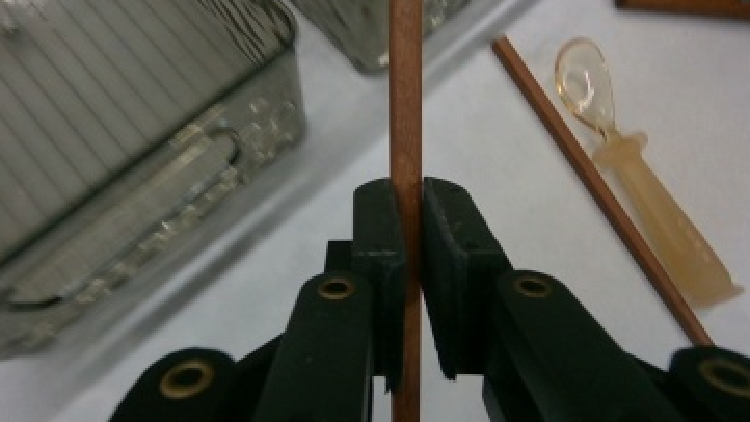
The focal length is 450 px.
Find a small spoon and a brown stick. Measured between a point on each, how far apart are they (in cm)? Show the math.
Small spoon: pixel (694, 269), depth ≈ 18.9 cm
Brown stick: pixel (643, 254), depth ≈ 19.9 cm
Offset across the image ≈ 1.7 cm
Depth offset = 19.9 - 18.9 = 1.0 cm
Straight-line distance = sqrt(offset across the image^2 + depth offset^2) = sqrt(1.7^2 + 1.0^2) = 2.0 cm
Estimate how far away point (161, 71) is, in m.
0.21
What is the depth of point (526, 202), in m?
0.21
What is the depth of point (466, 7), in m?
0.23
